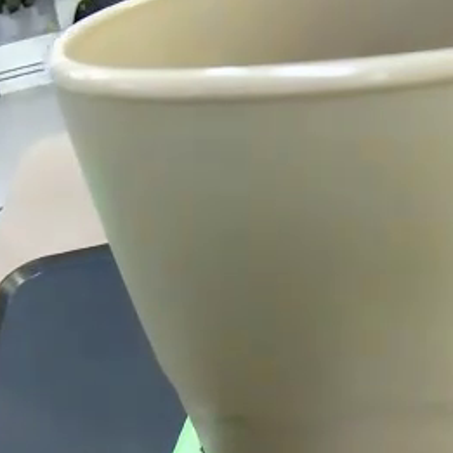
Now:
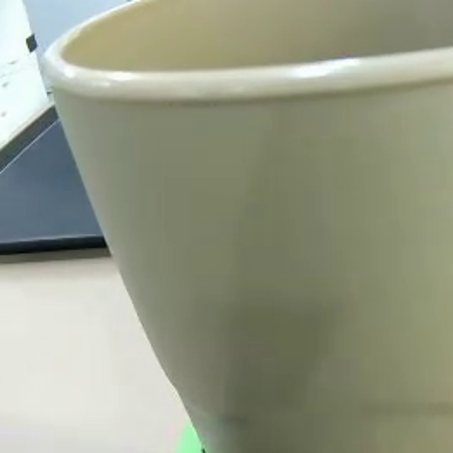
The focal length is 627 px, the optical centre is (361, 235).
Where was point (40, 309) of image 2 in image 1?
out of view
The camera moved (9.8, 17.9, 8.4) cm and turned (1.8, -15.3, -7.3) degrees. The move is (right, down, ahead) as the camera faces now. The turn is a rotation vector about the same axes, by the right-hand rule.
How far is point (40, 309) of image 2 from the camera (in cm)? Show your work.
In image 1: out of view, so can't triangulate
Depth ≈ 31.6 cm
